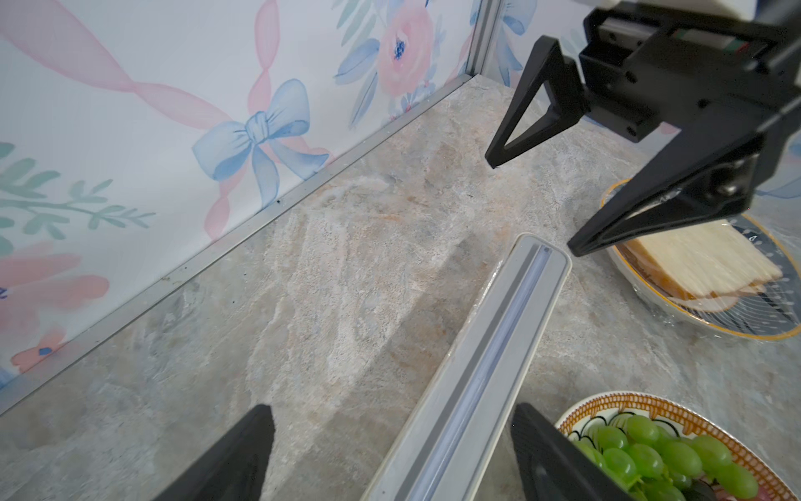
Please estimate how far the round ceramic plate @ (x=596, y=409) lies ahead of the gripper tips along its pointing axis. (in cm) 8 centimetres
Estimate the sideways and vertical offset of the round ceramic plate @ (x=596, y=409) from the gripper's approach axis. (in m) 0.16 metres right, 0.11 metres down
